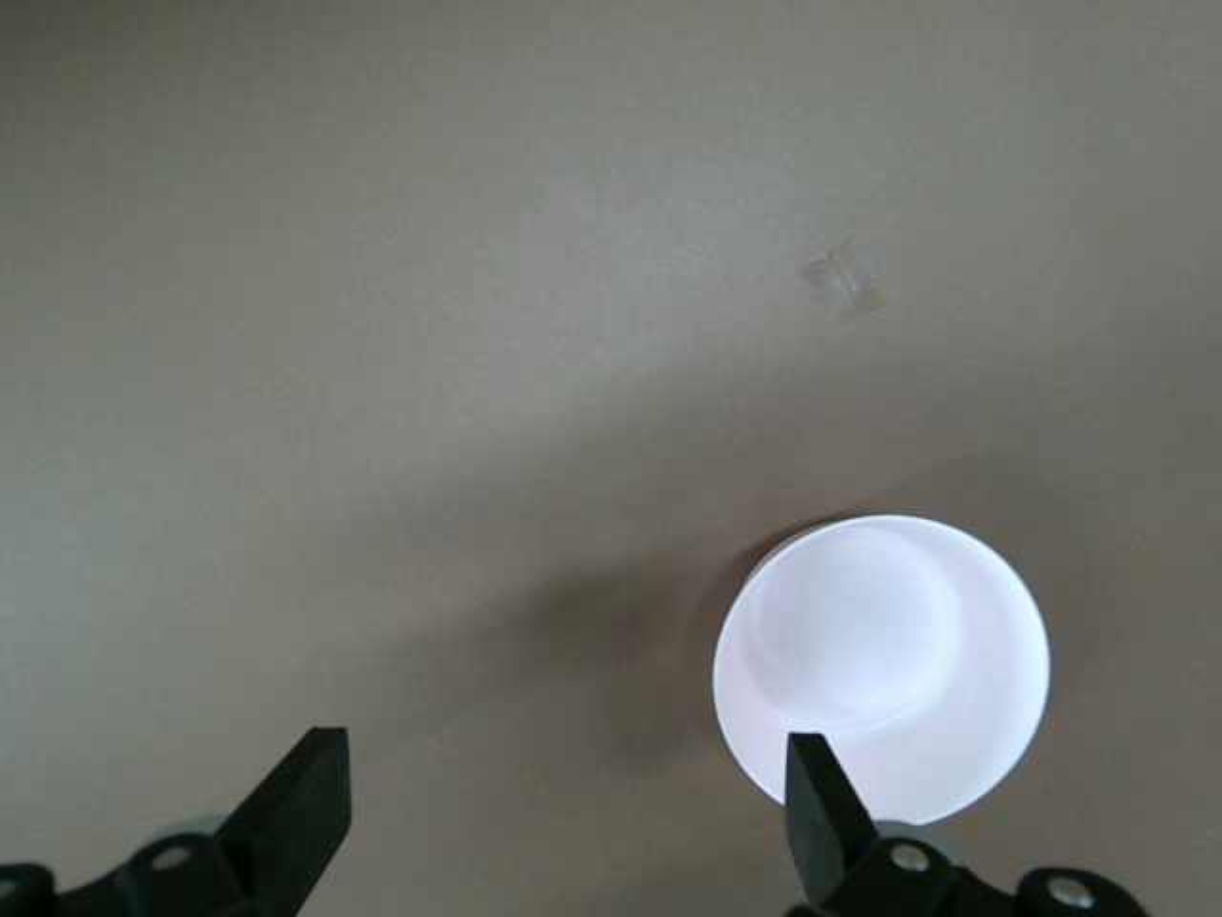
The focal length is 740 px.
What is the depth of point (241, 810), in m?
0.117
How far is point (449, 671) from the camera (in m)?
0.311
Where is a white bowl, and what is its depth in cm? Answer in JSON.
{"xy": [884, 635], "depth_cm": 30.5}
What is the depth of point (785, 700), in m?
0.307
